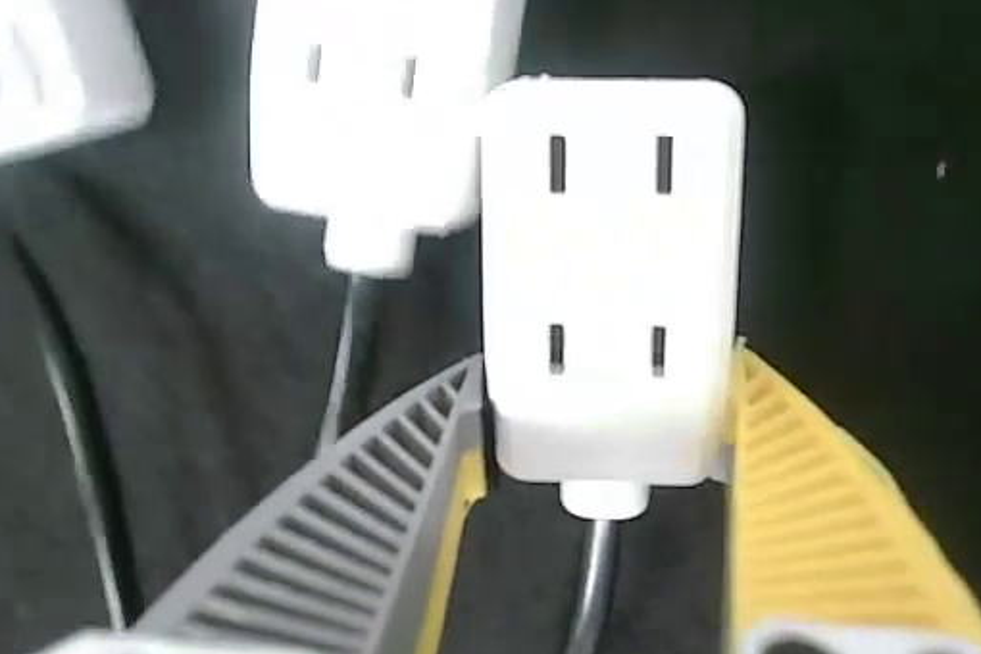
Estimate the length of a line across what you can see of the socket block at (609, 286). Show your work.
True span ≈ 5.5 cm
Edges: (604, 520), (615, 80)
Span in pixels = √((615 - 604)² + (520 - 80)²) = 440 px
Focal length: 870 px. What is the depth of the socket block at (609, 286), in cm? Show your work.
Distance from the camera = focal length · true span / span in pixels = 870 · 5.5 / 440 = 10.9 cm
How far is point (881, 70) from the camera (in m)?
0.116
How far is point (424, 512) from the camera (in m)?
0.096
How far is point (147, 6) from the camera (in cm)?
12.8
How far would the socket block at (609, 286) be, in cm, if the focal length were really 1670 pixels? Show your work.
Distance from the camera = focal length · true span / span in pixels = 1670 · 5.5 / 440 = 20.9 cm
